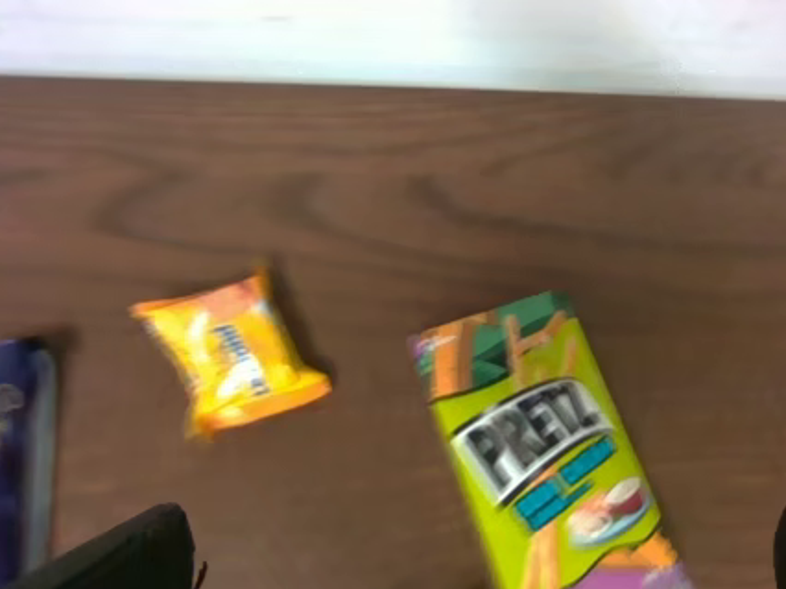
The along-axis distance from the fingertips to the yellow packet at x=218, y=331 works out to 174mm.
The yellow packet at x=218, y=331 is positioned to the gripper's left.
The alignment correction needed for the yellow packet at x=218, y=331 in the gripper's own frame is 117mm left and 42mm down.
